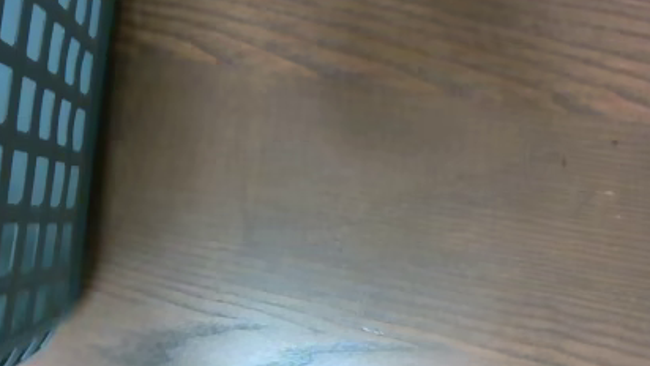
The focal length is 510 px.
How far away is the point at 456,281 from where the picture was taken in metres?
0.36

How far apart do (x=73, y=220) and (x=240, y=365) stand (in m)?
0.15

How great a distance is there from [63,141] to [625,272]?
1.244 ft

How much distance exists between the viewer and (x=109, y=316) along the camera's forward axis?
14.34 inches

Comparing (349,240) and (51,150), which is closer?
(51,150)

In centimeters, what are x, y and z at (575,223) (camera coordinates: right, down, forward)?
(17.6, 2.9, 36.0)

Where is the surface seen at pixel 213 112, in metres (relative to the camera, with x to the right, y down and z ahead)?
(-0.081, -0.050, 0.376)

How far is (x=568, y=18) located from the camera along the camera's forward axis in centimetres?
37.5

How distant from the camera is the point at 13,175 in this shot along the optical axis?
9.76 inches

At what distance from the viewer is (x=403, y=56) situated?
1.234 ft

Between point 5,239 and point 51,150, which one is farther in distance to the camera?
point 51,150

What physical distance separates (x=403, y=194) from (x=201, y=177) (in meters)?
0.15

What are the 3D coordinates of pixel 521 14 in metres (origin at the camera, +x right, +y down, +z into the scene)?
(0.140, -0.119, 0.376)

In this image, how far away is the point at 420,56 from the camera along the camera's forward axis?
0.38 meters

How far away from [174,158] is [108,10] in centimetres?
10.9

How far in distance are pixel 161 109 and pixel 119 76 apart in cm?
4.1

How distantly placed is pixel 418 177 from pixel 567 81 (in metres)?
0.13

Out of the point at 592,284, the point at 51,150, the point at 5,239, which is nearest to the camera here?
the point at 5,239

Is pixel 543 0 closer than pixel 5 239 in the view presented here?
No

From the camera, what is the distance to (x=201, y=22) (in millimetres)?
383

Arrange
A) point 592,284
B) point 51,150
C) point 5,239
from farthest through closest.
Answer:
point 592,284, point 51,150, point 5,239

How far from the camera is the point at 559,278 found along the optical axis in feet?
1.17

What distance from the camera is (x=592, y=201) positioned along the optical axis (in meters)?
0.36
